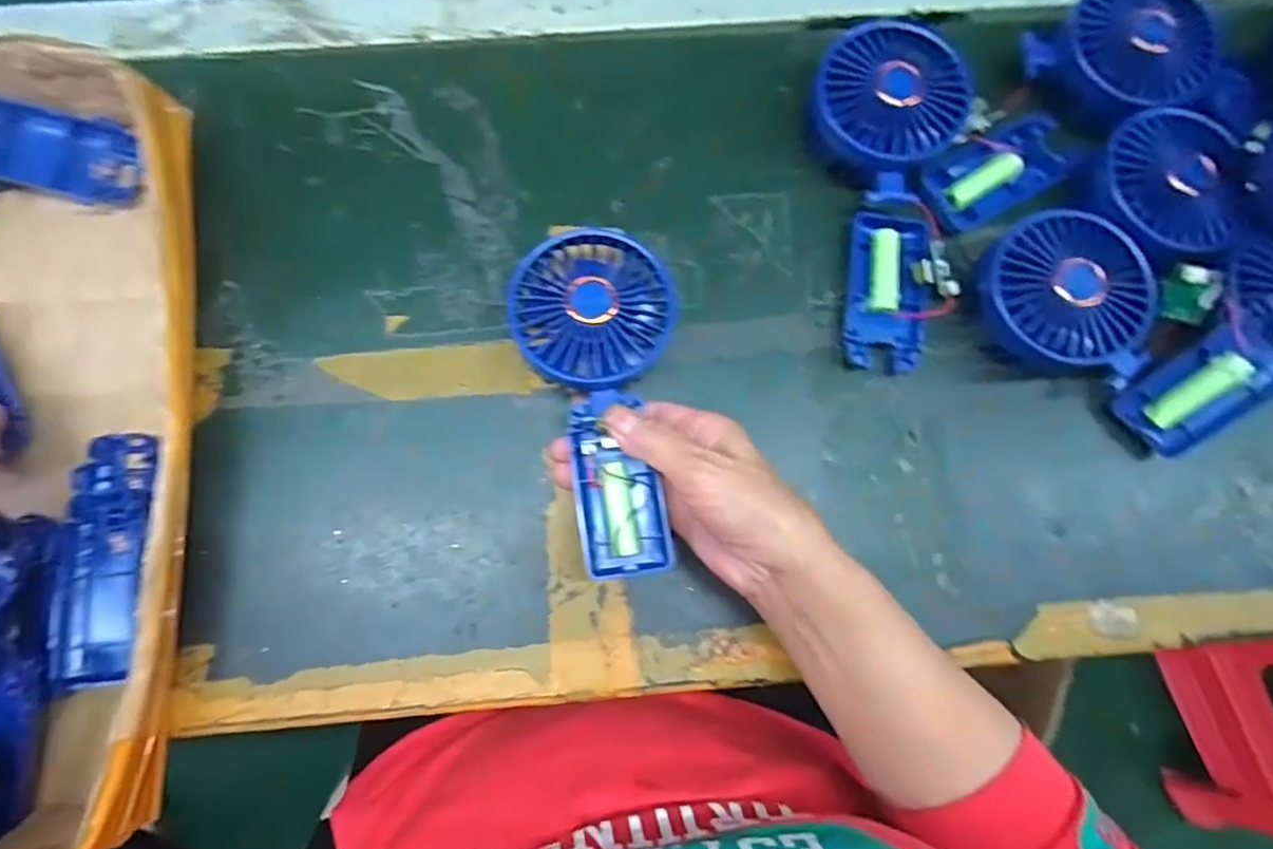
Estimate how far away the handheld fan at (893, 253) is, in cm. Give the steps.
Endpoints: (891, 19), (891, 372)
True size ~ 20.6 cm
Size in pixels = 372 - 19 = 353 px
Focal length ~ 660 px
Depth = focal length * true size / size in pixels = 660 * 20.6 / 353 = 38.5 cm
